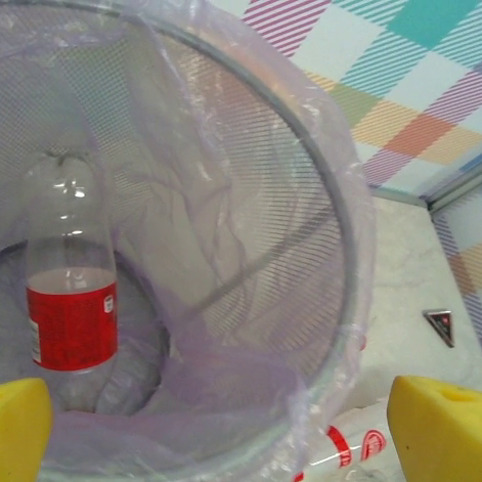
In 3D, how far are the fingertips from the bottle at (x=70, y=255)?
9.5 inches
